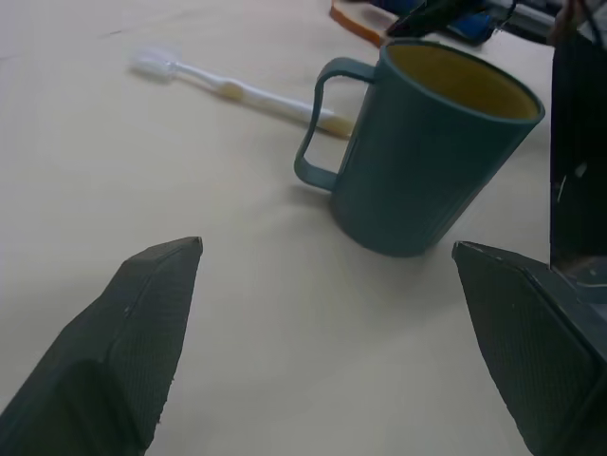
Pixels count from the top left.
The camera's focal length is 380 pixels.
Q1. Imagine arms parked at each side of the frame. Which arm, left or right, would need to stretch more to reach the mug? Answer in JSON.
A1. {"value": "left"}

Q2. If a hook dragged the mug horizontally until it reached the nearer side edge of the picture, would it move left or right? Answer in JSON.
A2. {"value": "right"}

